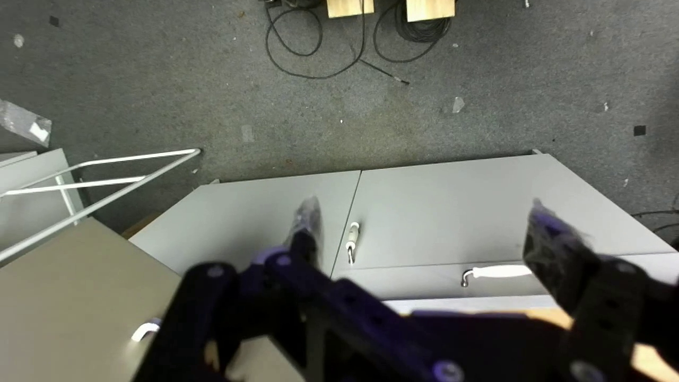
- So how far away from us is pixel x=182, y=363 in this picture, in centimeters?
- About 7.8 centimeters.
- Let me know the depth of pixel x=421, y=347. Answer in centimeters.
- Roughly 7.4 centimeters from the viewpoint.
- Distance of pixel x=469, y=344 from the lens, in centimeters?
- Pixel x=469, y=344 sits about 8.6 centimeters away.
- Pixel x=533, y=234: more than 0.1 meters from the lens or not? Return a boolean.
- True
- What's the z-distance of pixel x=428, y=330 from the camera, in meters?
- Somewhere near 0.090 meters.
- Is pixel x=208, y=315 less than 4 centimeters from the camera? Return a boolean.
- False
